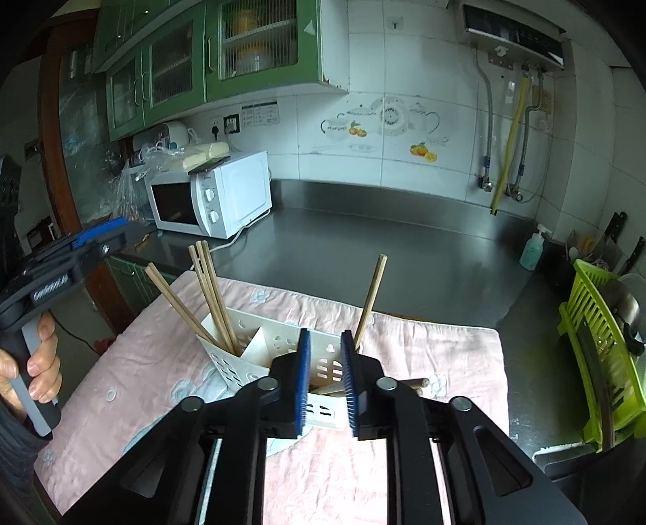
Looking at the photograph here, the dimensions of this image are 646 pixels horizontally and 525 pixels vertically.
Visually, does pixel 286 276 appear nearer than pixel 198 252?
No

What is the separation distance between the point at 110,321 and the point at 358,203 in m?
1.474

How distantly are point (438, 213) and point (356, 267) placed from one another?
0.442 meters

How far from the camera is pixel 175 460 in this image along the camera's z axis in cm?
4.3

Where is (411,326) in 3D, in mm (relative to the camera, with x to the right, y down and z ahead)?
(173, 99, 454)

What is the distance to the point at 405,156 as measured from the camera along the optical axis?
0.780 metres

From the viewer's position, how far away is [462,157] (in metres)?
0.701

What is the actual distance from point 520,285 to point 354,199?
669 millimetres

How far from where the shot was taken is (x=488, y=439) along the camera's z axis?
0.163 ft

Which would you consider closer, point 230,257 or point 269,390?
point 269,390

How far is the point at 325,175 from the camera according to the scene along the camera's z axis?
91.7 centimetres

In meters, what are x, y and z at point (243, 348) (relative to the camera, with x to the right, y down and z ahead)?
(-0.110, 0.102, 0.324)

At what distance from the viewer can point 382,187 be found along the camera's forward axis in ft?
2.819

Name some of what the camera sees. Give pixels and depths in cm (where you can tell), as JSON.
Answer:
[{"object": "green dish rack", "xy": [620, 371]}, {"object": "pink cloth", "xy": [444, 351], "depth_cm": 40.0}, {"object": "white slotted caddy", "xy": [259, 343], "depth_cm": 29.6}, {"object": "white microwave", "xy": [214, 194], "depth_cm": 68.1}, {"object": "single chopstick", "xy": [372, 299], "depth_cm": 23.9}, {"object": "wooden handle", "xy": [412, 383]}]

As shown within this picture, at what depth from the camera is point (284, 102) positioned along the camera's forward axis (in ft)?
2.559

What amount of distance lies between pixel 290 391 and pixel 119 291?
1.457 meters

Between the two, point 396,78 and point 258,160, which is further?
point 258,160

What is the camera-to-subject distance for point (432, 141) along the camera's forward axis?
2.338 ft
